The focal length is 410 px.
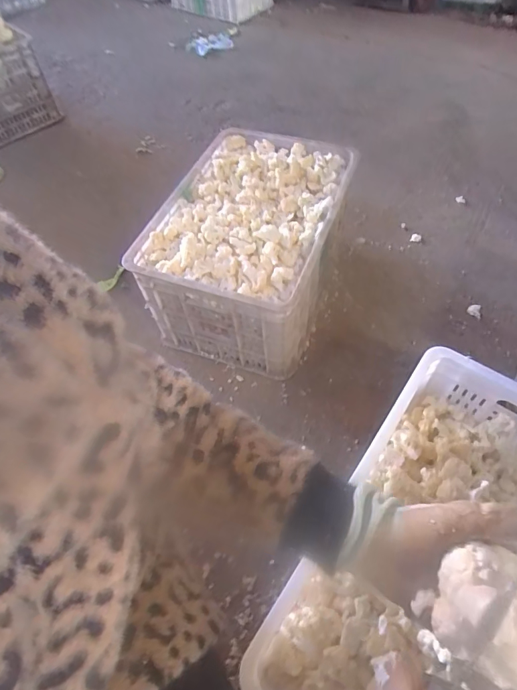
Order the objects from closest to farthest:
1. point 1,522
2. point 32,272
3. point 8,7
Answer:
point 1,522 → point 32,272 → point 8,7

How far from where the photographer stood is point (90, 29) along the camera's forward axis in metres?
1.665

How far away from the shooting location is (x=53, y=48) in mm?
1543

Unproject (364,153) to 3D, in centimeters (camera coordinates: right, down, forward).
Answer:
(35.5, -63.9, 134.8)

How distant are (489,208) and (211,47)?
119.5 centimetres

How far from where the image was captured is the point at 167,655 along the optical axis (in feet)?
1.089

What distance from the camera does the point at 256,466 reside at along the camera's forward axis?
33.8 cm

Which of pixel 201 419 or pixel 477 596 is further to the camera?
pixel 201 419

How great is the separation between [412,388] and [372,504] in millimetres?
373

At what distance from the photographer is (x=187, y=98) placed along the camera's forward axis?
59.15 inches

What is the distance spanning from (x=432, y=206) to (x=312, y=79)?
2.290 feet

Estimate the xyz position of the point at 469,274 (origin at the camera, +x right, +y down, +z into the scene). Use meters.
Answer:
(0.610, -0.204, 1.163)

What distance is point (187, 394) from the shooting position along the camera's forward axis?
0.360 m

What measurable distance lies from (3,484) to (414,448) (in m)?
0.603

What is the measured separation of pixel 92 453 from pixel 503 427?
64.3 centimetres

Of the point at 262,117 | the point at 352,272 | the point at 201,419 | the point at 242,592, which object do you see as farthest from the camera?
the point at 262,117

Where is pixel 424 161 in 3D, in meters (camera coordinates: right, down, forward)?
(0.538, -0.592, 1.297)

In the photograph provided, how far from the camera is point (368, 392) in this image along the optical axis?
0.912 m

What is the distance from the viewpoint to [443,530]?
0.933 ft

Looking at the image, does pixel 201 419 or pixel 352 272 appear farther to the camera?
pixel 352 272

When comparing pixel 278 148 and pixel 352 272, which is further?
pixel 352 272

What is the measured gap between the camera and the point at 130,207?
1253mm

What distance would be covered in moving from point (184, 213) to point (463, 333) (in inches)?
27.59
